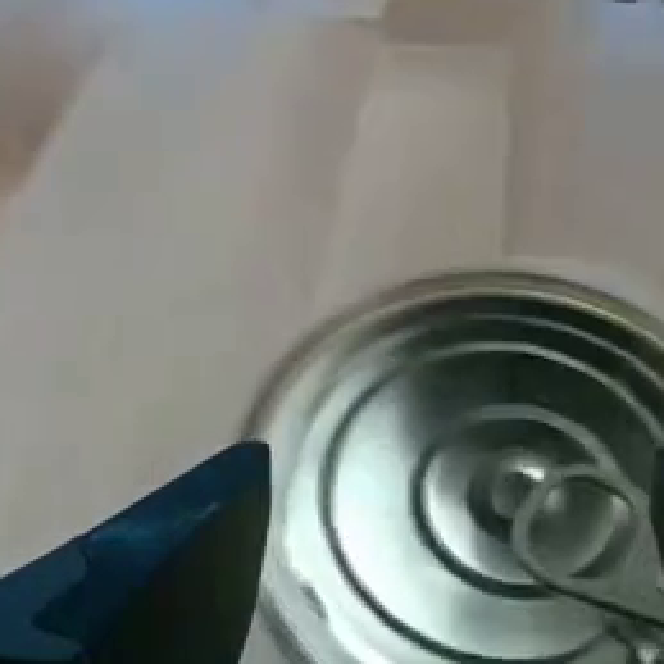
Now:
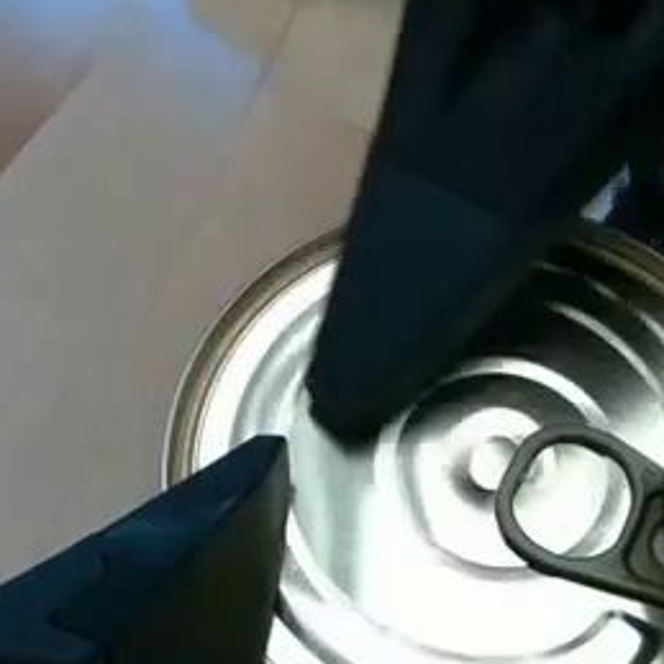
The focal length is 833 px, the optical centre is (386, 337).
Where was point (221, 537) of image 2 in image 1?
on the gripper
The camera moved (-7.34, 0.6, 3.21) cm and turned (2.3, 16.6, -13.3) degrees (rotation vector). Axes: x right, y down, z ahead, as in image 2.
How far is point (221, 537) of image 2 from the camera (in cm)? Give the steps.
Match in image 1: it moves with the camera, so can't triangulate
Depth by eye ≈ 7.9 cm
